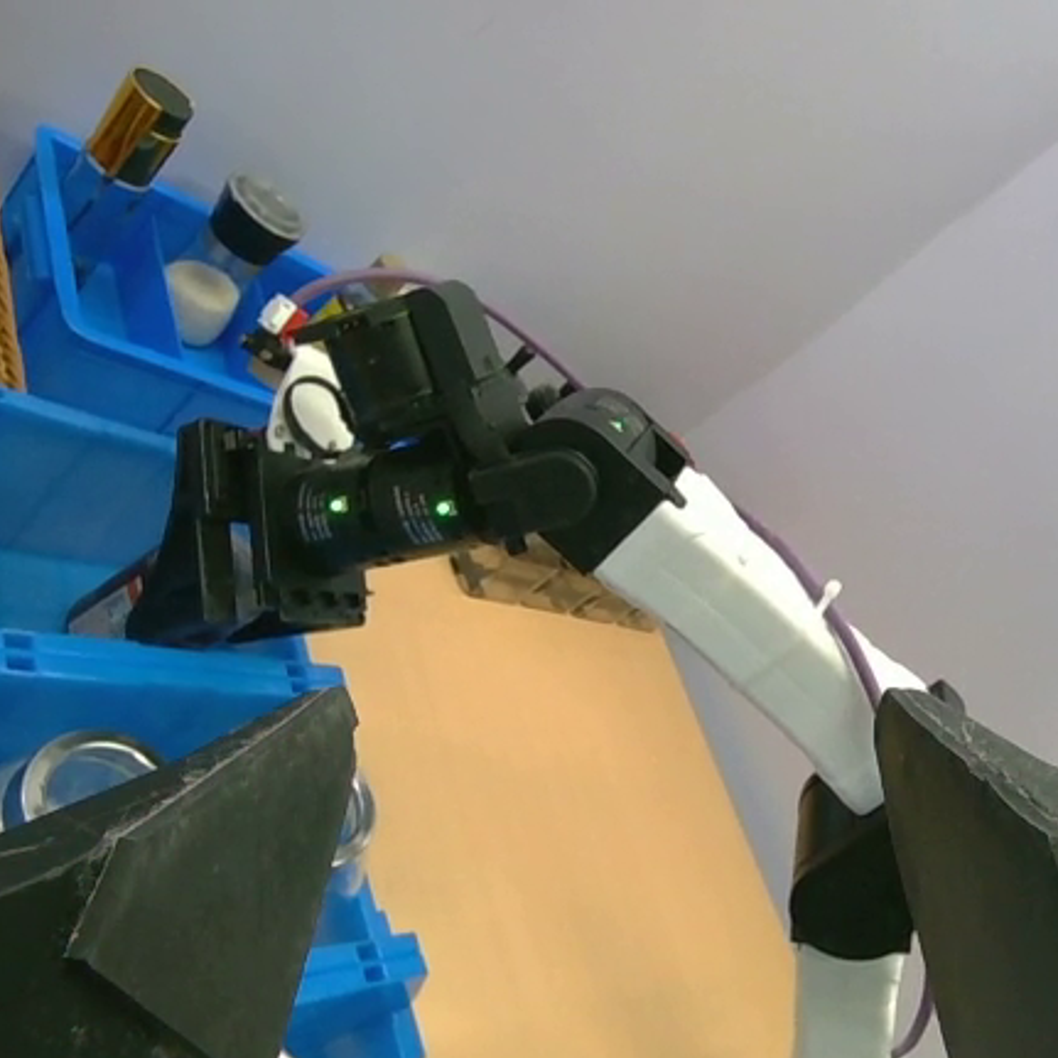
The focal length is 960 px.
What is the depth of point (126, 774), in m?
0.410
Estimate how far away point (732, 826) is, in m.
0.999
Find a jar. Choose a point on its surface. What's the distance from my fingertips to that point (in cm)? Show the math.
Where the fingertips would meet: pixel (614, 707), depth: about 14.9 cm
Jar: pixel (249, 227), depth: about 68.4 cm
Ahead = object depth - fingertip depth = 68.4 - 14.9 = 53.5 cm
Right of the fingertips: about -28.4 cm
Down from the fingertips: about -28.6 cm
Distance = sqrt(ahead^2 + right^2 + down^2) = sqrt(53.5^2 + (-28.4)^2 + (-28.6)^2) = 67.0 cm
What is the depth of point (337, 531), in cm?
45.5
